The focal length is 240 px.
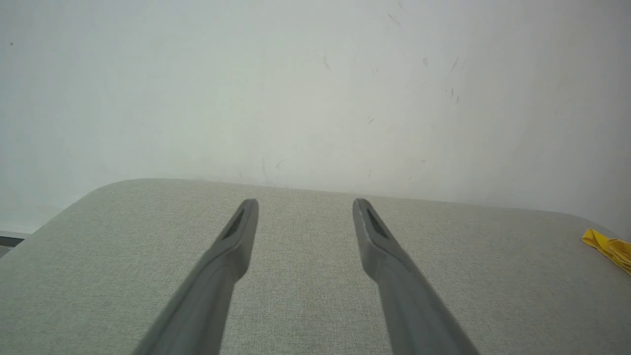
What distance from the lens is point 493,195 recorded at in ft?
2.119

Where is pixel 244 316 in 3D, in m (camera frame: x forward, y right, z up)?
(0.224, -0.064, -0.136)

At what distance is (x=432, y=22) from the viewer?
1.510 ft

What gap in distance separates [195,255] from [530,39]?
71.3 cm

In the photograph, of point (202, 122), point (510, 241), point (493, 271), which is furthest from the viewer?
point (202, 122)

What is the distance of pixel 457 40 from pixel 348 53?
8.56 inches

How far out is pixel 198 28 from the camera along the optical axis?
17.98 inches

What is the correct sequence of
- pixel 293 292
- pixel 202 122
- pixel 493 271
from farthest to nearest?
1. pixel 202 122
2. pixel 493 271
3. pixel 293 292

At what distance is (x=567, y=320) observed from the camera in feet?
0.823

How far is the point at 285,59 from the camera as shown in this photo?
1.594 ft

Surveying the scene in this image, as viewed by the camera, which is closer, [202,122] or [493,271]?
[493,271]

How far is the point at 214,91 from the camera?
0.514 m

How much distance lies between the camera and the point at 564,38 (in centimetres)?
47.2

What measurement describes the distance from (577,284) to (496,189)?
376mm

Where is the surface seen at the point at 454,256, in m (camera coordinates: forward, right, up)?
(0.323, 0.190, -0.116)

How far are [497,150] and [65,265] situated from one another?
813mm

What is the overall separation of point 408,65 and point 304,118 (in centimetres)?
24.0

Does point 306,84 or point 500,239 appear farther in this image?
point 306,84

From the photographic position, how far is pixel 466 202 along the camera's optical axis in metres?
0.652

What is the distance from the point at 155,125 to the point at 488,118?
0.762m

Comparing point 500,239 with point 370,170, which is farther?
point 370,170

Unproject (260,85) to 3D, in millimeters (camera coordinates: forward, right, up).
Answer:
(509, -111, 178)

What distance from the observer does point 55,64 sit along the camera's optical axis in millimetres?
483
